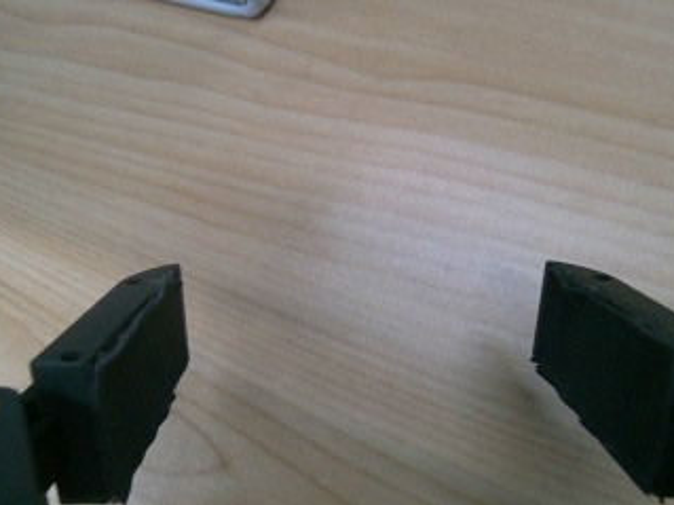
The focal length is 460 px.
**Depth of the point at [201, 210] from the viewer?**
13.2 cm

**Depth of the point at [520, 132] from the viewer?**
13.9 cm

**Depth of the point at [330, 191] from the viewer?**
13.3 cm

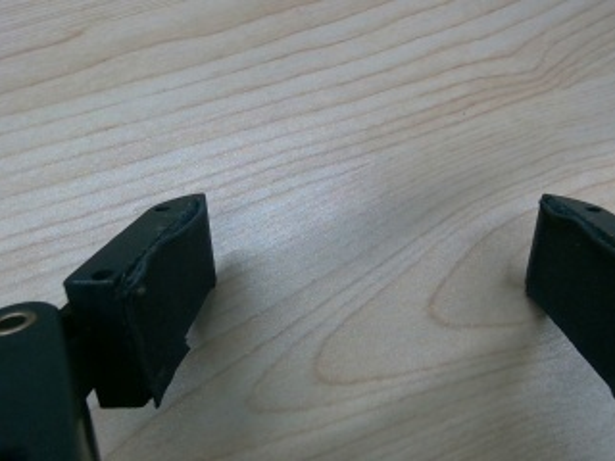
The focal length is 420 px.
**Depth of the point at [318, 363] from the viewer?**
10.5 cm

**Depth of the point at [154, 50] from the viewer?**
14.5 cm

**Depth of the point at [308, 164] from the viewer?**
12.3 cm

